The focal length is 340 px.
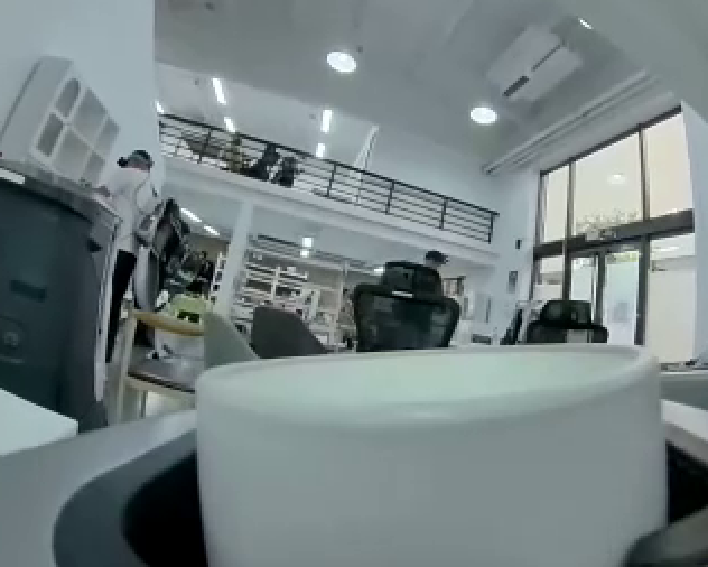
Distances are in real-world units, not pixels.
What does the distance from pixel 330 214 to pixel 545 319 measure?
16.145 feet

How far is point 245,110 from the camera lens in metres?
6.807

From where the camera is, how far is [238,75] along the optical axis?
20.218 feet

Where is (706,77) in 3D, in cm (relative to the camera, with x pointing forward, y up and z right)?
(100.2, 111.1, 189.9)

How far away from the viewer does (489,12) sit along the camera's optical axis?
3784mm

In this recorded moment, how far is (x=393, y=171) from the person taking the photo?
6.685m

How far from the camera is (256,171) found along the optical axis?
633.9 cm

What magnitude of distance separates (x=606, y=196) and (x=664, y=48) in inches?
159.80

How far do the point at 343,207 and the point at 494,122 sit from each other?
3463 mm

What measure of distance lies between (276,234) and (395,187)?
2.570 metres

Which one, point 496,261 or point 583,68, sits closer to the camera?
point 583,68

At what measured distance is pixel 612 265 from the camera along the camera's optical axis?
13.251 ft

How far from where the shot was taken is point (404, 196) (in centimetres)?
657.1

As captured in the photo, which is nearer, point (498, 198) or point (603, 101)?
point (603, 101)

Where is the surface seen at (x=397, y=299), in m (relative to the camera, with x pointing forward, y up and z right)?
(1.557, -0.075, 0.198)

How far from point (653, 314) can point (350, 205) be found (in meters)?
5.235

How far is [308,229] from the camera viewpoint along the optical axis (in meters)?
6.603

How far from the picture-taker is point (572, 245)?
15.866 feet

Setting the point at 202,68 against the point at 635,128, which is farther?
the point at 202,68

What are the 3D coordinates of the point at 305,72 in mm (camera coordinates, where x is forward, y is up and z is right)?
(5971, 4057, -1102)

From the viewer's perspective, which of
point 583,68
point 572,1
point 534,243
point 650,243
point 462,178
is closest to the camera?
point 572,1

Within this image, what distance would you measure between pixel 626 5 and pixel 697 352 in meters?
3.417

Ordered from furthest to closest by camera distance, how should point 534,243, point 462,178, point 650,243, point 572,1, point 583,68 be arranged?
point 462,178, point 534,243, point 583,68, point 650,243, point 572,1
